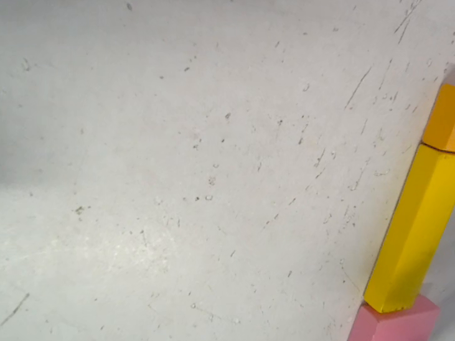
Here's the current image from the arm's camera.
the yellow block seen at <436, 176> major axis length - 3.5 inches
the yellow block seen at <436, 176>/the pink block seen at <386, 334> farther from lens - the pink block
